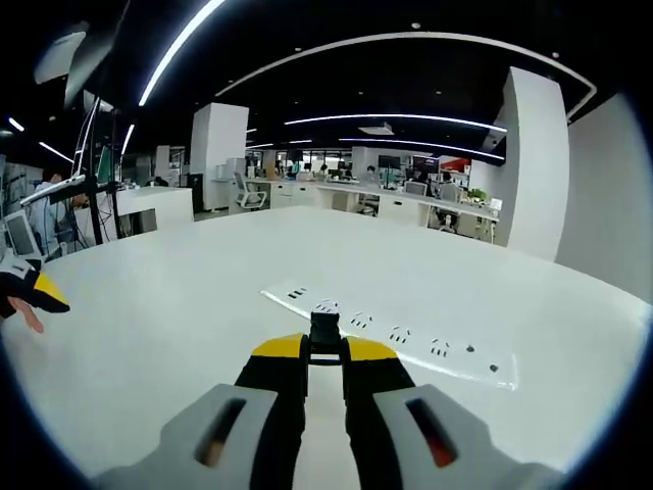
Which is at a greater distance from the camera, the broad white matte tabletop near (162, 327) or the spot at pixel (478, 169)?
My answer is the spot at pixel (478, 169).
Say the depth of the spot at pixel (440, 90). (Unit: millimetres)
2469 mm from the camera.
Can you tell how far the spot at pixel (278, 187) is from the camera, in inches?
The camera is 110.2 in from the spot at pixel (278, 187).
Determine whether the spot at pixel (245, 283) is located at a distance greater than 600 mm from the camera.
No.
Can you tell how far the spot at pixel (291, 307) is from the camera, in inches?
The spot at pixel (291, 307) sits about 8.8 in away.
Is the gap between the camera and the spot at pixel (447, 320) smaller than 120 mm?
No.
